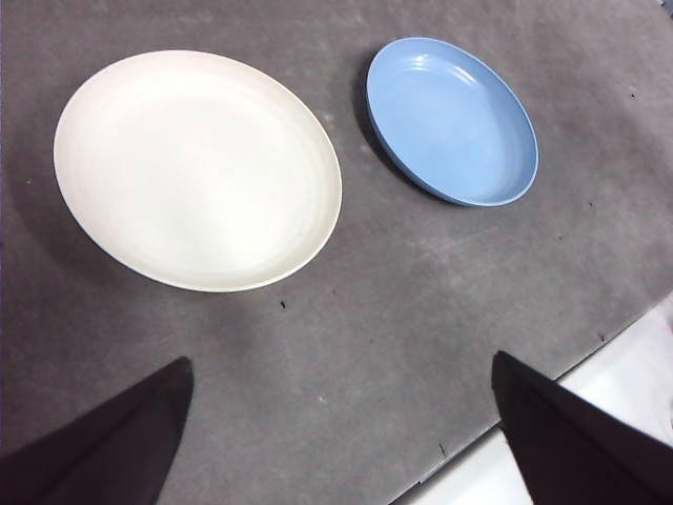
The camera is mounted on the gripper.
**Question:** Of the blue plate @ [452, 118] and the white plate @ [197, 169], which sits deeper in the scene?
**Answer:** the blue plate

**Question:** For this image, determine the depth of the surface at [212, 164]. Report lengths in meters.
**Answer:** 0.373 m

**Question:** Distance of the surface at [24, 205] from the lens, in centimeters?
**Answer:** 31.0 cm

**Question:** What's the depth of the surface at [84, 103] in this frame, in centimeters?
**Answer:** 33.0 cm

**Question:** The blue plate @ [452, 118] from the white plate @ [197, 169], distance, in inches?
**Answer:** 11.0 in

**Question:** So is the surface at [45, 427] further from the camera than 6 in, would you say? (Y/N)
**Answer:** Y

